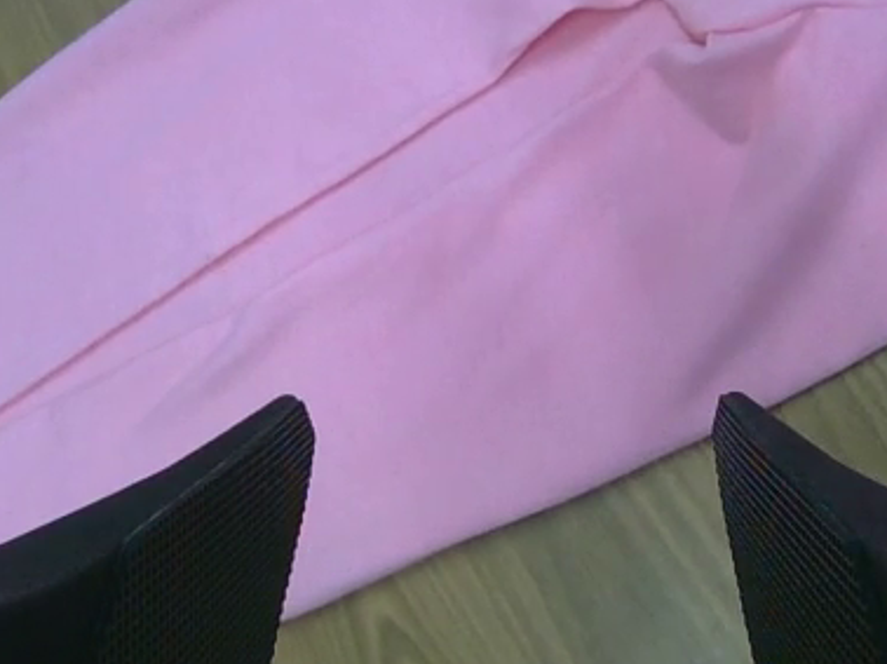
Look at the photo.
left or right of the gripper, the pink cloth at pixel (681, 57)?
right
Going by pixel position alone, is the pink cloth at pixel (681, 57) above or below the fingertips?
above
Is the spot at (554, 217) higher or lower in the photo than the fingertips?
higher
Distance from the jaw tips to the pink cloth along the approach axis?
around 134mm
